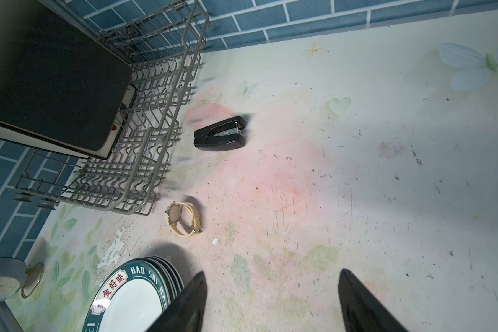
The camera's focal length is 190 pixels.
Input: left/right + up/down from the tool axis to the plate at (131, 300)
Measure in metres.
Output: Left by 0.232 meters, down by 0.233 meters.
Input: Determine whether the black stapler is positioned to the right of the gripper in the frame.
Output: Nope.
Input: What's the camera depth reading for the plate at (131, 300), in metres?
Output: Approximately 0.314 meters.
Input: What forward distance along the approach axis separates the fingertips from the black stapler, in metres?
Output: Approximately 0.269 meters.
